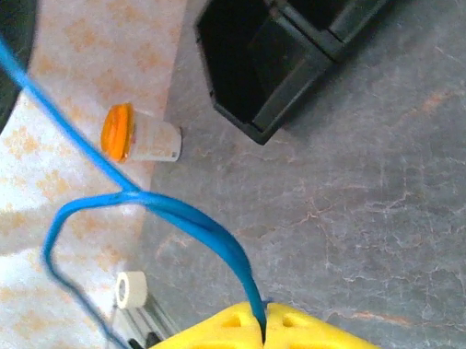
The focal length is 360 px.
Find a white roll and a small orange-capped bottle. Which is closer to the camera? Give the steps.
White roll: pixel (132, 289), depth: about 64.8 cm
Small orange-capped bottle: pixel (141, 135), depth: about 56.3 cm
Depths: 56.3 < 64.8
Closer to the camera: small orange-capped bottle
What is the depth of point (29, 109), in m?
0.634
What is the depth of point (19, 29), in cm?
15.7
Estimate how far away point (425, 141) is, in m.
0.274
